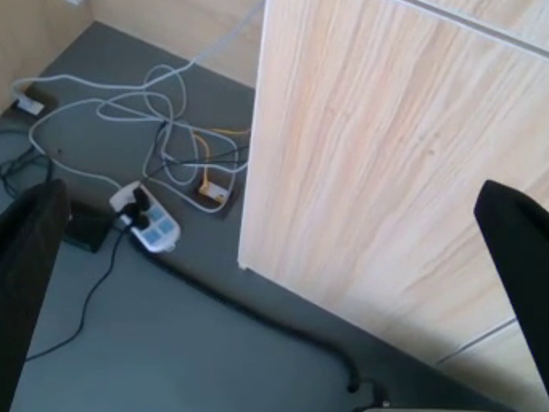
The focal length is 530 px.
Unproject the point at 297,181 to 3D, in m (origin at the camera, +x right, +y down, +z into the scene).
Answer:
(0.031, -0.033, 0.727)

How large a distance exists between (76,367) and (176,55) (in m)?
0.753

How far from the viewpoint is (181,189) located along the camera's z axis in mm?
1138

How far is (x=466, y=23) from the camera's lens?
0.447 meters

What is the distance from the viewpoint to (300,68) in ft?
1.852

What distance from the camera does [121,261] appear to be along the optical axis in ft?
3.468

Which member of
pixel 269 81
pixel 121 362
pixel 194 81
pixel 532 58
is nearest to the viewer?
pixel 532 58

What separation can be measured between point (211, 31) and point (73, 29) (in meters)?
0.357

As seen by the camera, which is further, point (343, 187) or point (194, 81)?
point (194, 81)

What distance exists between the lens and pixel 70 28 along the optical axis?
125.1 cm

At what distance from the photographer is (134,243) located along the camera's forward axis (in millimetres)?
1075

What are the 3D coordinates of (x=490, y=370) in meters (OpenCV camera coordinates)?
(0.358, 0.275, 0.908)

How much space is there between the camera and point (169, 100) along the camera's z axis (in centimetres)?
123.5

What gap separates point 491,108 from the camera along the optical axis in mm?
500

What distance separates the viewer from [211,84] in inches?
49.95

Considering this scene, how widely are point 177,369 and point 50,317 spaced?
0.865 ft

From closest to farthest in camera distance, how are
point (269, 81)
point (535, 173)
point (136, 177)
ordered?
point (535, 173) < point (269, 81) < point (136, 177)

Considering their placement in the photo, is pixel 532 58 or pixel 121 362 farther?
pixel 121 362

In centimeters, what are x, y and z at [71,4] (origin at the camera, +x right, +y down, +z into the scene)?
(-46.9, -46.8, 122.1)

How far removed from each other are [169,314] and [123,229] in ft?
0.667

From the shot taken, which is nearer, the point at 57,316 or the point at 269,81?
the point at 269,81

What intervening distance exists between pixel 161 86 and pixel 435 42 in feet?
2.912

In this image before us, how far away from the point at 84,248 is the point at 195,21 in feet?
1.798
